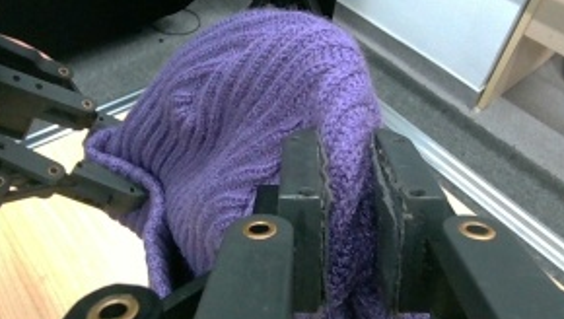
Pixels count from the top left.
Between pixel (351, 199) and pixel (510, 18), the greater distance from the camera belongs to pixel (510, 18).
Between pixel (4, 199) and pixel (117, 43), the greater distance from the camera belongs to pixel (117, 43).
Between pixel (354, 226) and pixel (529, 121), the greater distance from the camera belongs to pixel (529, 121).
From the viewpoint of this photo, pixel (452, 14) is 1.36 meters away.
